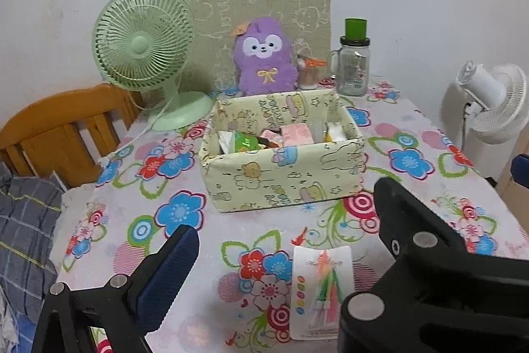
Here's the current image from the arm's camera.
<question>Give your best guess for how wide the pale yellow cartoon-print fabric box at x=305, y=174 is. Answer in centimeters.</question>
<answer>Approx. 19.2 centimeters.</answer>
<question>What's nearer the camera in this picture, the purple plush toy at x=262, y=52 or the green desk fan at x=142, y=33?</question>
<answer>The green desk fan.</answer>
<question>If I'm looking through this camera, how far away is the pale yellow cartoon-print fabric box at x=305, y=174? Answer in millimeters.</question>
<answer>Approx. 308 millimeters.</answer>
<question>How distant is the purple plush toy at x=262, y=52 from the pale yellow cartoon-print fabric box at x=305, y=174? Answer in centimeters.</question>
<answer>Approx. 36.8 centimeters.</answer>
